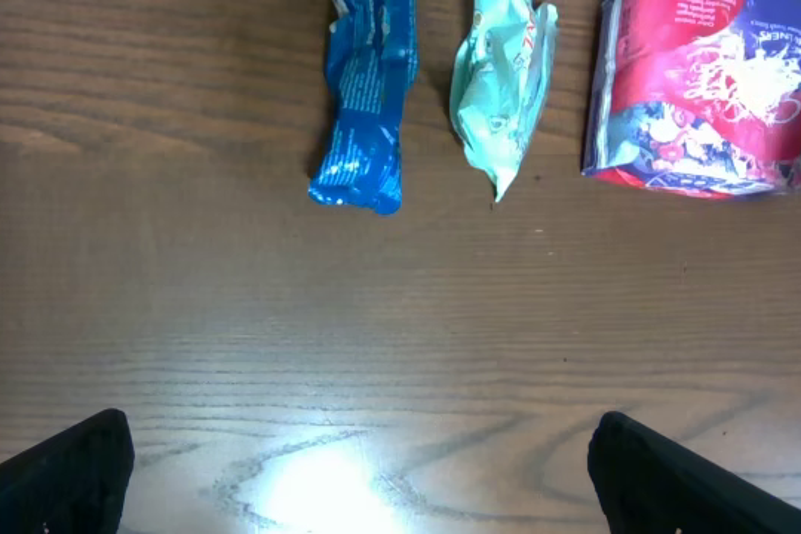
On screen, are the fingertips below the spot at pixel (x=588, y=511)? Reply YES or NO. NO
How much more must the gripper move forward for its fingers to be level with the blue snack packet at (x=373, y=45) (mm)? 234 millimetres
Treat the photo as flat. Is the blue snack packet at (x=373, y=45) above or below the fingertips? Above
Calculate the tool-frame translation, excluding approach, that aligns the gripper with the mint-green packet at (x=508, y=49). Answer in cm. Right: 8.7 centimetres, up: 6.4 centimetres
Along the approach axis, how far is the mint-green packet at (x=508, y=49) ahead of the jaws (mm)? 235 millimetres
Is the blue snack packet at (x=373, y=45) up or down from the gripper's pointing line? Up
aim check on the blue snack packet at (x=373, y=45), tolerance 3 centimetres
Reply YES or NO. NO
